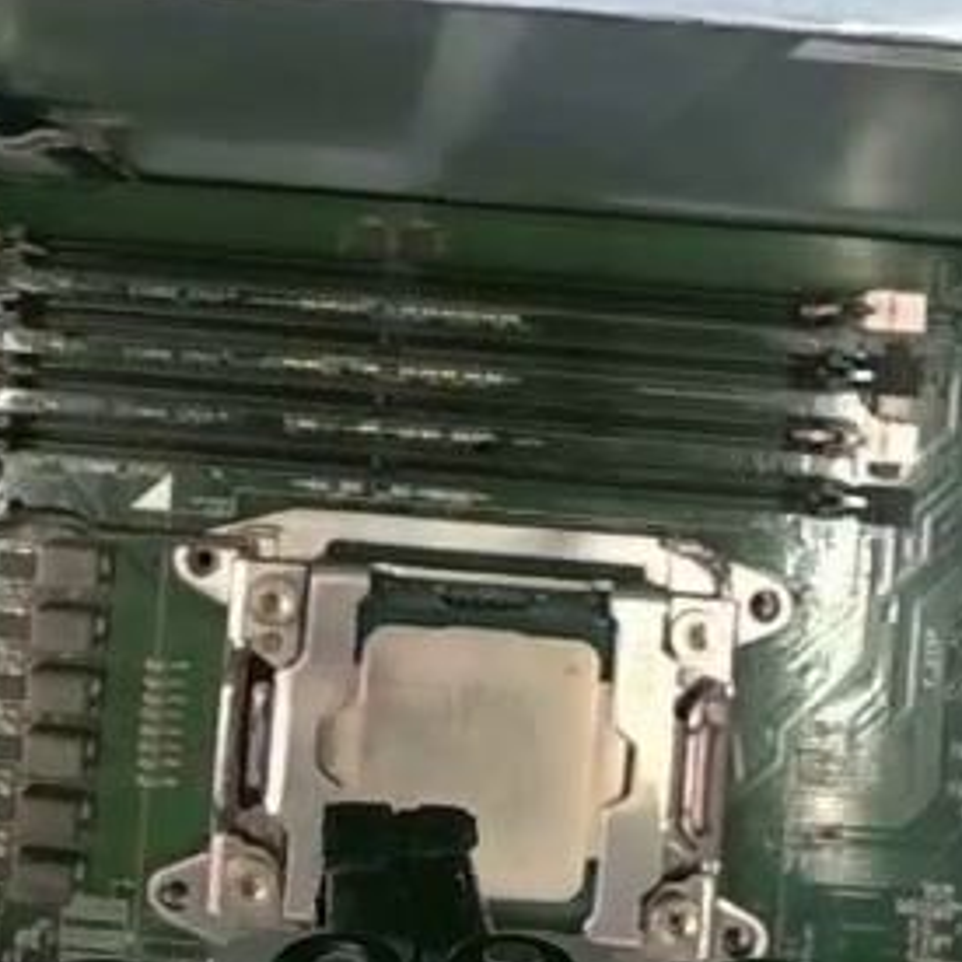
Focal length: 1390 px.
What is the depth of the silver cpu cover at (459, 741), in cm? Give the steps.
Actual size: about 8.3 cm
Edges: (222, 722), (728, 764)
Size in the image = sqrt((728 - 222)^2 + (764 - 722)^2) = 508 px
Distance from the camera = focal length * actual size / size in the image = 1390 * 8.3 / 508 = 22.7 cm
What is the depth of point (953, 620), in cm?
23.1
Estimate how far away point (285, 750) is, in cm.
22.5
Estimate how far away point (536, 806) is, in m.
0.223
